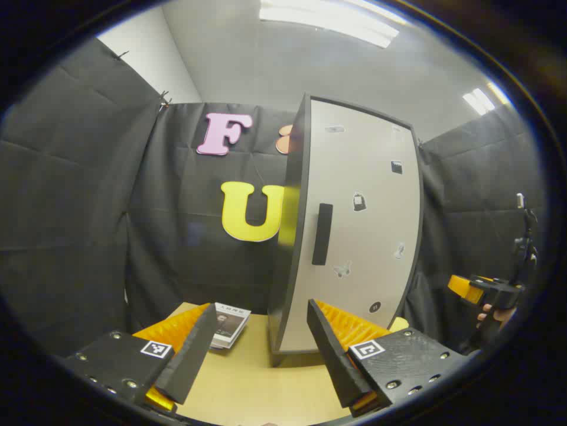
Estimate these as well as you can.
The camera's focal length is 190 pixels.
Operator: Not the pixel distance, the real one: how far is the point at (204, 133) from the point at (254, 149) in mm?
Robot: 343 mm
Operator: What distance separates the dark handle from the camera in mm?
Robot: 403 mm
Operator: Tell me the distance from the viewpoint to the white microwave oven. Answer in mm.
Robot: I don't see a white microwave oven.
